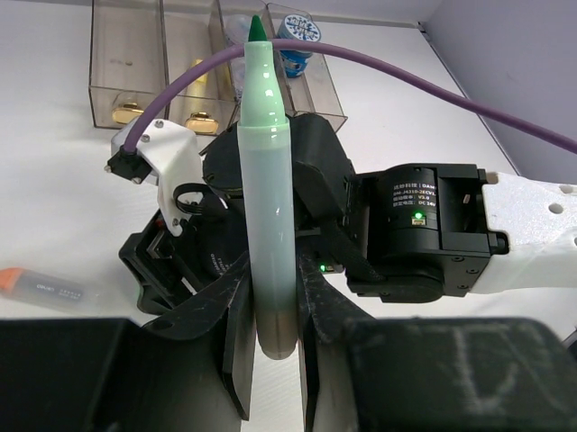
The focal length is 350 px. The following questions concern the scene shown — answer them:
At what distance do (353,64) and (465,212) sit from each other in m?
0.541

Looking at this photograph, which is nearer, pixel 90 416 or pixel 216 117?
pixel 90 416

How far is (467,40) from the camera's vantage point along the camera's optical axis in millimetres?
803

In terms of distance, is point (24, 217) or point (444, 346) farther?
point (24, 217)

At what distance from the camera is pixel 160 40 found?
48.8cm

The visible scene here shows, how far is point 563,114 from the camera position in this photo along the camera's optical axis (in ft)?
2.234

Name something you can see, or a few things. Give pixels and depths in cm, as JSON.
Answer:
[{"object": "green marker", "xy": [267, 180], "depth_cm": 9.3}]

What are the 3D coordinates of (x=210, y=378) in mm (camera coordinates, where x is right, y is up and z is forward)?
(-13, -25, 55)

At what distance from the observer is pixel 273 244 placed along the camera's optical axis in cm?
10.1

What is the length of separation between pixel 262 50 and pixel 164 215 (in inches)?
7.05

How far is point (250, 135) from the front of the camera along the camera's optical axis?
3.47 inches

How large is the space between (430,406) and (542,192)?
0.724 feet

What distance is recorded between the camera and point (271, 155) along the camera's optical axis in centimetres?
9.1

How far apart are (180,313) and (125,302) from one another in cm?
30.2

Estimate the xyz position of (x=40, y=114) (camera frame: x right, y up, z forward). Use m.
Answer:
(-0.281, 0.119, 0.390)

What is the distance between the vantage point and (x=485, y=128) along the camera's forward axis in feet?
2.459

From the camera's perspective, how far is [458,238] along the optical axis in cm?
19.5

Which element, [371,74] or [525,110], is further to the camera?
[525,110]
